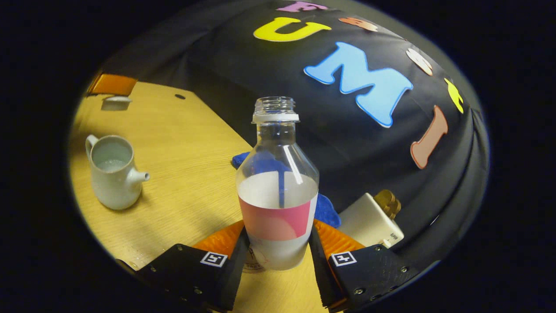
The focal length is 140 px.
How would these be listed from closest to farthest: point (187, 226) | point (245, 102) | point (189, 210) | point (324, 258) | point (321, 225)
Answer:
point (324, 258), point (321, 225), point (187, 226), point (189, 210), point (245, 102)

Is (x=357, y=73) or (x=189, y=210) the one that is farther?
(x=357, y=73)

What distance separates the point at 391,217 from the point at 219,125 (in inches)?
26.81

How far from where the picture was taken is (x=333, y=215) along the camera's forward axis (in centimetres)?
33.0

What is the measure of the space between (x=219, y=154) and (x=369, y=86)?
55.1cm

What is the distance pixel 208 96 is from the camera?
22.55 inches

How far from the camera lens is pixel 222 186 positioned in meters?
0.27

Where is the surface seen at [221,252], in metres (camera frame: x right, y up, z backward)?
(-0.039, -0.074, -0.068)

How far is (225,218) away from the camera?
200 mm

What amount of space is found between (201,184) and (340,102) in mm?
468

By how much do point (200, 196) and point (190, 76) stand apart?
0.85 meters

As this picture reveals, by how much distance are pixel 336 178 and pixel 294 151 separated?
1.326 feet

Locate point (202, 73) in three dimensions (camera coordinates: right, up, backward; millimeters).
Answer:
(-419, 531, -566)

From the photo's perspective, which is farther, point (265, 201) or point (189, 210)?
point (189, 210)

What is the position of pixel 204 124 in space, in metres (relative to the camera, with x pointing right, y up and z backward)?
(-0.274, 0.135, -0.459)

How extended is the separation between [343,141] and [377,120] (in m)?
0.15

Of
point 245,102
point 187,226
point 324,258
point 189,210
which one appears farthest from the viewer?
point 245,102

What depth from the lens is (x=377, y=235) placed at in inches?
7.04

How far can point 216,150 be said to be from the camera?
37.3cm

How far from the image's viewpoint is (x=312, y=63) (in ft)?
1.31

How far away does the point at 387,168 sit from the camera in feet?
1.22

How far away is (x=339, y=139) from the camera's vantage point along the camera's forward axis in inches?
16.49

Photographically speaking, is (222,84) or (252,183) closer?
(252,183)
